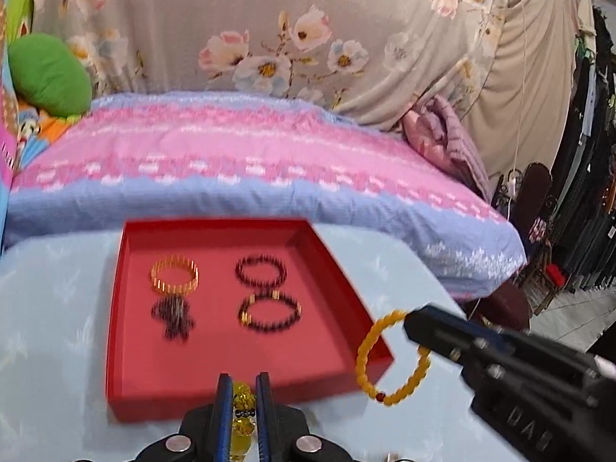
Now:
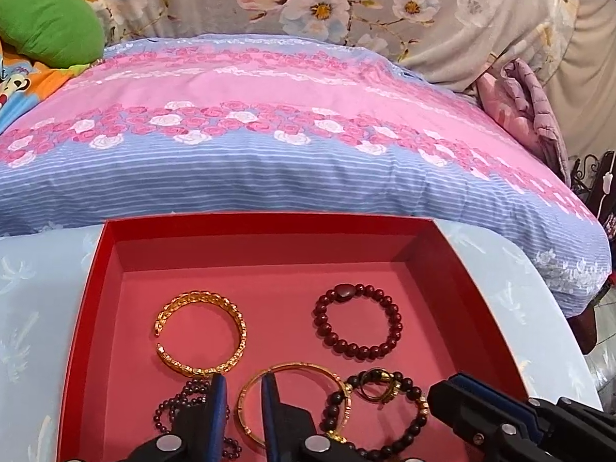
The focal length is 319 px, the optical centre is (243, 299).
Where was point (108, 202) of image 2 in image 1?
[113, 219]
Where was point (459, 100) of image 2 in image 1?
[384, 137]
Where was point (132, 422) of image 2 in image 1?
[139, 314]
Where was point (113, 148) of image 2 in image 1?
[117, 184]
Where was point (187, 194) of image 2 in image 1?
[163, 214]
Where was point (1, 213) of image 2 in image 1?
[34, 223]
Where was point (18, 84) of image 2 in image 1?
[33, 129]
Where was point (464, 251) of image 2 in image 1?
[343, 240]
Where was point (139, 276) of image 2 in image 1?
[139, 253]
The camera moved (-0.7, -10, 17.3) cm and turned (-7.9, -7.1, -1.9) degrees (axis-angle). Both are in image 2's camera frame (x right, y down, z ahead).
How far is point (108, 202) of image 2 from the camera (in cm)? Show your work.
Same point in image 1: (113, 219)
Lens distortion: too large to triangulate
Depth ≈ 28.4 cm
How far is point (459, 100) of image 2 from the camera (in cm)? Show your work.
Same point in image 1: (384, 137)
Lens distortion: too large to triangulate
Depth ≈ 70.5 cm
